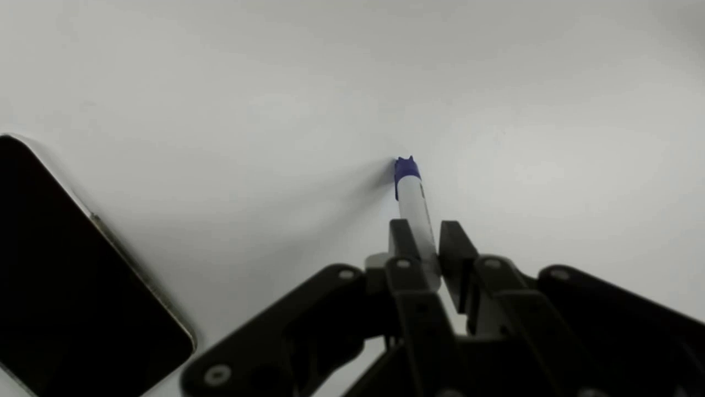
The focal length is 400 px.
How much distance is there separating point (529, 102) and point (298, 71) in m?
0.189

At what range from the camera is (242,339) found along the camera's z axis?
0.094m

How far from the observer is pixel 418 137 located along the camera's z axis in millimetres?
285

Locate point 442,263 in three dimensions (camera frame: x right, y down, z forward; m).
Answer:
(0.035, 0.025, 0.163)

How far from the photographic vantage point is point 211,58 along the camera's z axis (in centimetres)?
22.8

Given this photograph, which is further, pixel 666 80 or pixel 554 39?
pixel 666 80

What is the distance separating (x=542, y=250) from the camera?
338mm

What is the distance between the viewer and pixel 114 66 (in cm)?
21.1

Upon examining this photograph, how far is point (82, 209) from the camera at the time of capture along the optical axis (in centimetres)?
20.6

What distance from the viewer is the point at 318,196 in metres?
0.259

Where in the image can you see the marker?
[412,199]

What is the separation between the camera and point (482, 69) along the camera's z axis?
30.3 cm

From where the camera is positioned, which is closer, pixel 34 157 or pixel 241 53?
pixel 34 157

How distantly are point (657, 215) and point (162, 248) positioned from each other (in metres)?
0.438

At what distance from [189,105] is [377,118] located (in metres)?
0.117

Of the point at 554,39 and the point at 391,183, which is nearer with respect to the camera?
the point at 391,183

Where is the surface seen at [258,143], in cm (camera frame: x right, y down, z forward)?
(-5.8, -3.4, 24.2)

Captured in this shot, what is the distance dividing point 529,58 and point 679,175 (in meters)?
0.223
